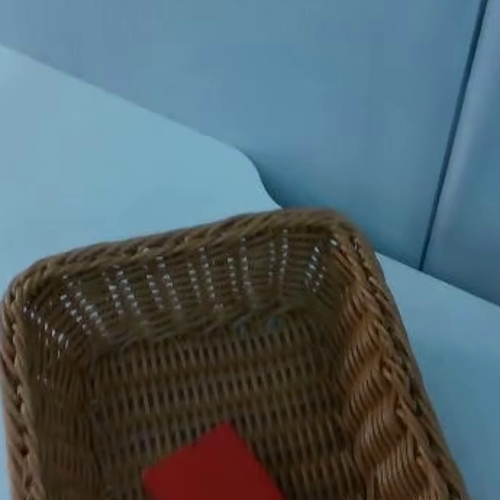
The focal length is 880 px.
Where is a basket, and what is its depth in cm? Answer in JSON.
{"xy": [257, 321], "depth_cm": 49.7}
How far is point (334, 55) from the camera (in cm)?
46.7
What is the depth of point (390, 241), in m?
0.57
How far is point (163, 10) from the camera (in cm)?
51.1
